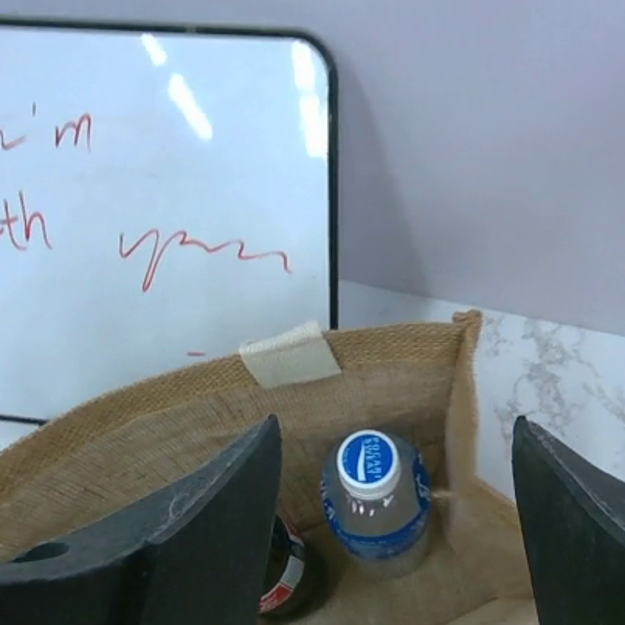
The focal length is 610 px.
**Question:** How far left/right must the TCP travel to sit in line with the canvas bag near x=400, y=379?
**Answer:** right 0.1 cm

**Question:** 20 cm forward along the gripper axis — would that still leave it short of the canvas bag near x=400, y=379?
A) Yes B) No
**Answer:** B

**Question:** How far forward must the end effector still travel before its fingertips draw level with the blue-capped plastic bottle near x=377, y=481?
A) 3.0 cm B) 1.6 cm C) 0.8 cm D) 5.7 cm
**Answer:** D

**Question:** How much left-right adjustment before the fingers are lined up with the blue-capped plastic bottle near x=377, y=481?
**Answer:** left 1.0 cm

